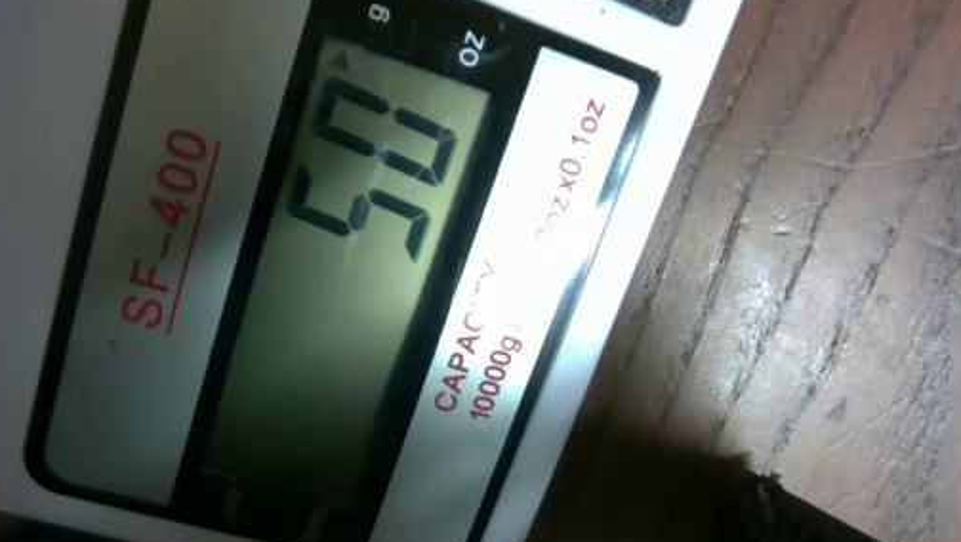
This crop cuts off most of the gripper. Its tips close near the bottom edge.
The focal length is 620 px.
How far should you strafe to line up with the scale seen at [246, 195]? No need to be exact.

0.02 m to the left

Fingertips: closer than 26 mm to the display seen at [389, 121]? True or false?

false

